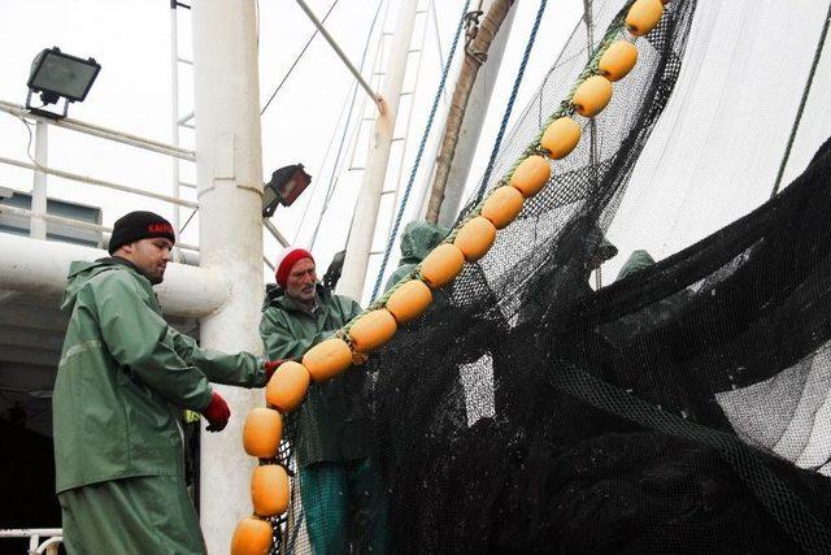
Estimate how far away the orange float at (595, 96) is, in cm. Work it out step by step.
Edge pixels: (576, 112), (609, 80)
True span ≈ 13.8 cm
Span in the image = √((609 - 576)² + (112 - 80)²) = 46 px
Focal length ≈ 1150 px
Distance from the camera = focal length × true span / span in the image = 1150 × 13.8 / 46 = 345.0 cm
